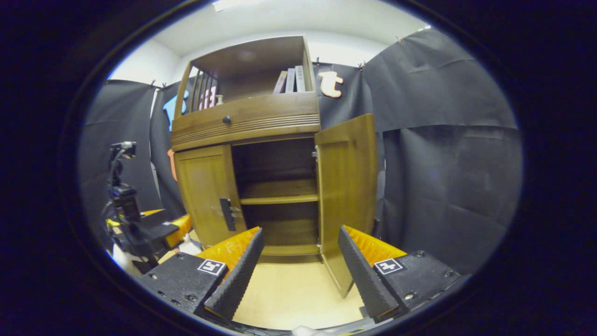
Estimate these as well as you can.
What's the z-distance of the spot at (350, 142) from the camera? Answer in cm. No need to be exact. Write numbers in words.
nineteen centimetres
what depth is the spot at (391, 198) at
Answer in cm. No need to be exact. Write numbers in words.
ninety-six centimetres
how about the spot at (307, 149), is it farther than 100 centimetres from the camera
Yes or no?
no
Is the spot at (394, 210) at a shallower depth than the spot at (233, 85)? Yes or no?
no
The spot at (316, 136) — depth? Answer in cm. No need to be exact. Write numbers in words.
thirty-nine centimetres
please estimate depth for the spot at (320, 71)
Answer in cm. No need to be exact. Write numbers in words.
ninety-three centimetres
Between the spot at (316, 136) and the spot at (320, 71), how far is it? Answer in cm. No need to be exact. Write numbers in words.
ninety-eight centimetres
